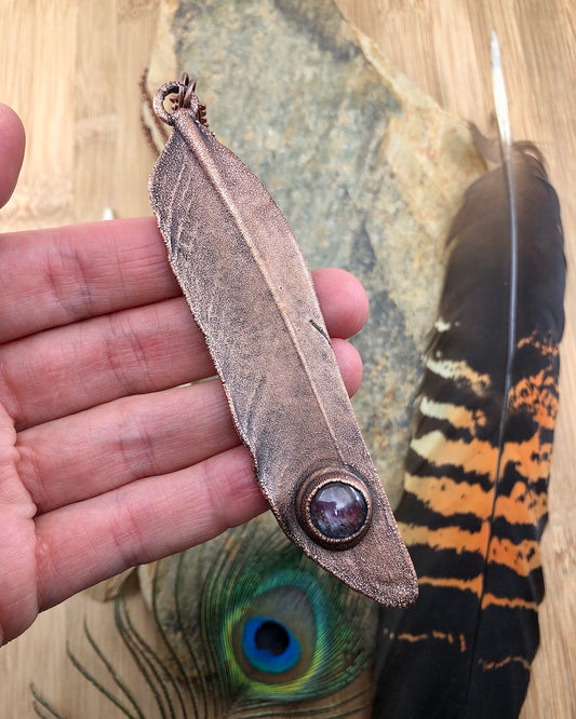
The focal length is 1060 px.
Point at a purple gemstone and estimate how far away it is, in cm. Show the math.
Pixel: (338, 510)
Opposite edges: (316, 492), (361, 528)
Size in the image = √((361 − 316)² + (528 − 492)²) = 58 px
Physical size ≈ 1.2 cm
Depth = focal length × physical size / size in the image = 1060 × 1.2 / 58 = 21.9 cm
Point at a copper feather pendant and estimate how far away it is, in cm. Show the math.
Pixel: (275, 354)
Opposite edges: (162, 86), (387, 605)
Size in the image = √((387 − 162)² + (605 − 86)²) = 566 px
Physical size ≈ 12.3 cm
Depth = focal length × physical size / size in the image = 1060 × 12.3 / 566 = 23.0 cm
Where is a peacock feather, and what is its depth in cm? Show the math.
Pixel: (241, 636)
Opposite edges: (34, 691), (374, 623)
Size in the image = √((374 − 34)² + (691 − 623)²) = 347 px
Physical size ≈ 8.1 cm
Depth = focal length × physical size / size in the image = 1060 × 8.1 / 347 = 24.7 cm
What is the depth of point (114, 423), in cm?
23.6
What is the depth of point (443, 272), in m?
0.269
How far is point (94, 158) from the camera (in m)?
0.284
